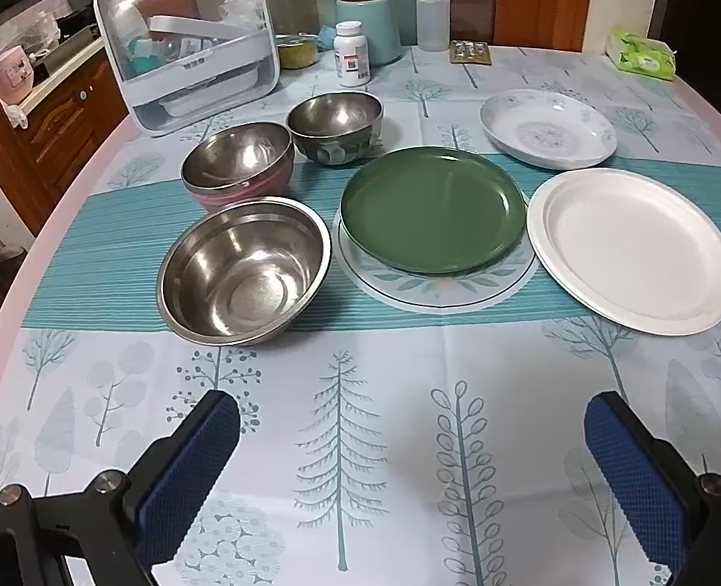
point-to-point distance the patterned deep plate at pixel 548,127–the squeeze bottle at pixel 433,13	333 mm
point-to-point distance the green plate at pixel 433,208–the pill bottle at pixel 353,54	323 mm
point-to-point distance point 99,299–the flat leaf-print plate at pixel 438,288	356 mm
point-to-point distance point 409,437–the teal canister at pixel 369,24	601 mm
